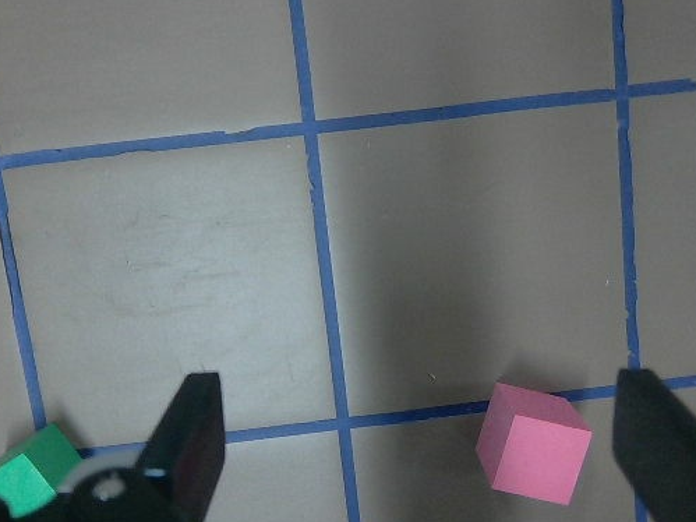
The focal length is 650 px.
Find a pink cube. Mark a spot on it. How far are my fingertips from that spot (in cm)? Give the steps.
Where the fingertips would meet: at (418, 383), depth ~ 15.9 cm
Pink cube: at (534, 437), depth ~ 47.3 cm
Ahead = object depth - fingertip depth = 47.3 - 15.9 = 31.4 cm
Right of the fingertips ~ 10.7 cm
Down from the fingertips ~ 11.5 cm
Distance = sqrt(ahead**2 + right**2 + down**2) = sqrt(31.4**2 + 10.7**2 + 11.5**2) = 35.1 cm
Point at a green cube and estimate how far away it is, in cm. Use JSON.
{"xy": [27, 478], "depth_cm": 47.3}
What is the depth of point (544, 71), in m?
0.493
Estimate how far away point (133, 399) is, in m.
0.520
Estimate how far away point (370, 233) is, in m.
0.507
